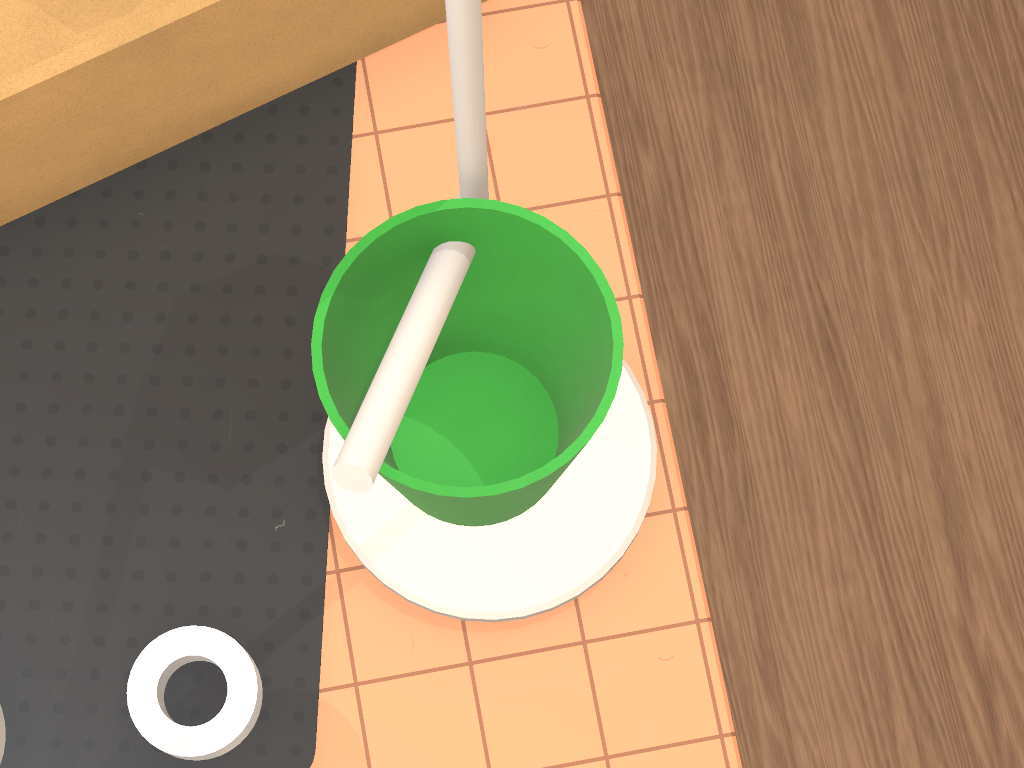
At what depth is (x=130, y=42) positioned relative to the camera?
0.883 meters

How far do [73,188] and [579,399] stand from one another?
0.438 m

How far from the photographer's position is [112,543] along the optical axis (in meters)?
0.944

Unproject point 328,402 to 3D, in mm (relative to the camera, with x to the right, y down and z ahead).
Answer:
(-52, 5, 570)

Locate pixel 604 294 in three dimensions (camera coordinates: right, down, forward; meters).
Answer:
(0.027, -0.026, 0.578)

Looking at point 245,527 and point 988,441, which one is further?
point 988,441

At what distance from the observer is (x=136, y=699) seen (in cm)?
90.6

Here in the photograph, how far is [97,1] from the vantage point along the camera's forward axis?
1.015 m

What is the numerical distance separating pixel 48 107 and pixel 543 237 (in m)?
0.388

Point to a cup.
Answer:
[486,361]

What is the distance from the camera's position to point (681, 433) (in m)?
1.896

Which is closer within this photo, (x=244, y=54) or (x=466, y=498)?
(x=466, y=498)

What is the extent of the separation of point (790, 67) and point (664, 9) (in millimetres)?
139

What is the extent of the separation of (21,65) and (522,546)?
35.2 centimetres

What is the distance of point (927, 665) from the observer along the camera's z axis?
72.35 inches

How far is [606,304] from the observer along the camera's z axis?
1.894 ft

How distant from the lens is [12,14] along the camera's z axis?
1013 mm
